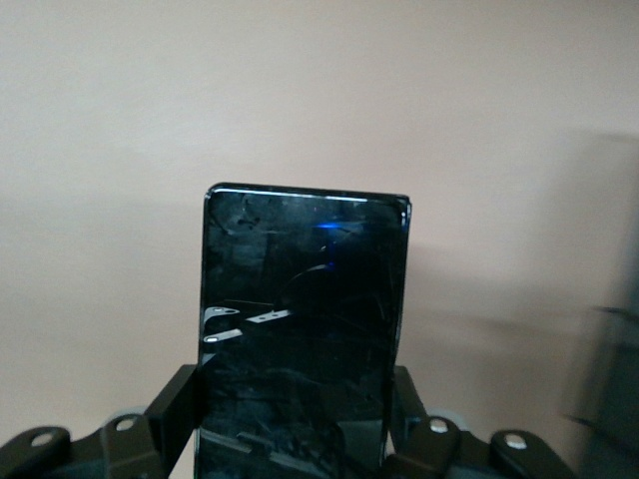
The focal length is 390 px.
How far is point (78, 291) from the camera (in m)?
0.28
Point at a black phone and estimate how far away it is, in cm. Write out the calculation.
Position in the image: (305, 264)
Opposite edges: (200, 330), (398, 338)
Size in the image = sqrt((398 - 200)^2 + (338 - 330)^2) = 198 px
Physical size ≈ 7.0 cm
Distance = focal length * physical size / size in the image = 390 * 7.0 / 198 = 13.8 cm
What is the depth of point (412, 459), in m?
0.09
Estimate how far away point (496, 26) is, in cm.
27.3
